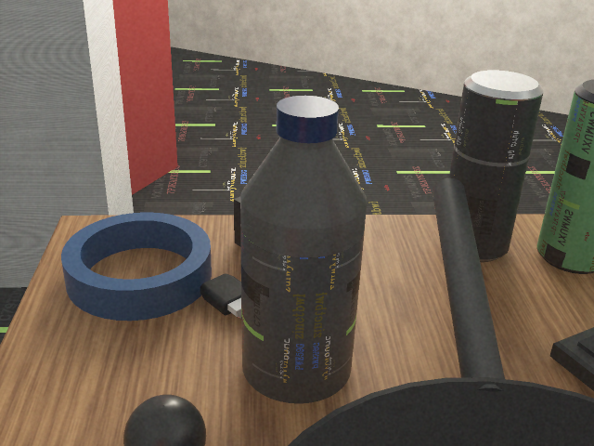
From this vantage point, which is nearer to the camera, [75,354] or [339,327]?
[339,327]

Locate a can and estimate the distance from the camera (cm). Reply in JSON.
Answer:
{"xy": [495, 152], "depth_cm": 47.0}

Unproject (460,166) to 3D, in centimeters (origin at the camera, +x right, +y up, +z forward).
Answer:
(11.7, 4.0, 49.0)

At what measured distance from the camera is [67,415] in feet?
1.224

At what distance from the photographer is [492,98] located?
454 mm

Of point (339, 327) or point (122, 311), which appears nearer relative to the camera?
point (339, 327)

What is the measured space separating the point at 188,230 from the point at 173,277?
59 mm

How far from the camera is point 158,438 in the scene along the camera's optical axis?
31.8 centimetres

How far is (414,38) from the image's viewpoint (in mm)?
2778

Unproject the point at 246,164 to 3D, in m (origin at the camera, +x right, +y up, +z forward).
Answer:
(-0.160, 0.183, 2.178)

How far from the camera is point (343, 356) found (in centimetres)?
38.5

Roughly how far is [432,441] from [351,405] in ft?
0.158

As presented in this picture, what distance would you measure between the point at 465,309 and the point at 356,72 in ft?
8.740

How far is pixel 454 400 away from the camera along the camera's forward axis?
34.1cm

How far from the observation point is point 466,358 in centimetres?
35.9

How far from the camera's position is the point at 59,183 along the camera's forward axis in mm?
1445

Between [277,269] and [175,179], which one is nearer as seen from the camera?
[277,269]

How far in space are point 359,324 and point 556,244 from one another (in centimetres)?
16.7
